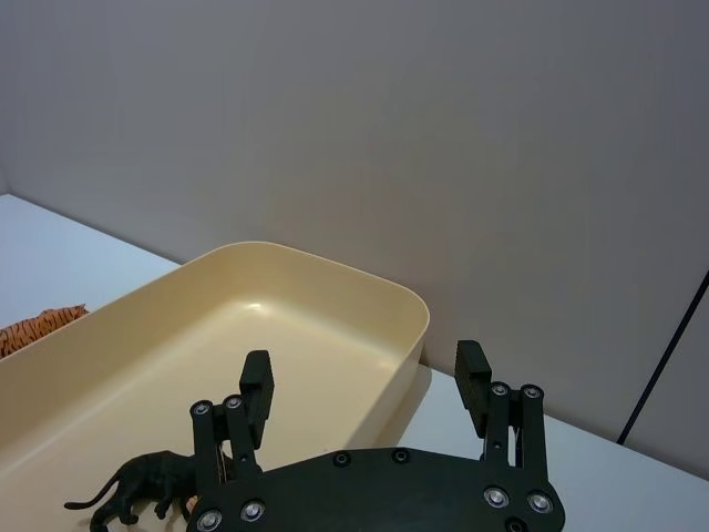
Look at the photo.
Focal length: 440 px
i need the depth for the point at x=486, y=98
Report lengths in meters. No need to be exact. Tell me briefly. The distance between the lens and the point at x=486, y=98 is 0.32 meters.
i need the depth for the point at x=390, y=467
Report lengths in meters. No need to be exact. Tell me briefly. The distance between the lens and the point at x=390, y=467 is 0.11 meters.
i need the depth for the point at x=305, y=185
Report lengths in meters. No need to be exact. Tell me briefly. The distance between the lens and the point at x=305, y=185 is 0.44 meters.
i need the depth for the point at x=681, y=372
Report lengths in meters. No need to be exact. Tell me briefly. The distance between the lens and the point at x=681, y=372 is 0.34 meters.
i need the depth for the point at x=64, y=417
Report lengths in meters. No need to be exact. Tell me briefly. The distance between the lens and the point at x=64, y=417 is 0.36 meters.
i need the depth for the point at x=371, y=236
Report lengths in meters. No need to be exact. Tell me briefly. The distance between the lens and the point at x=371, y=236 is 0.43 meters.
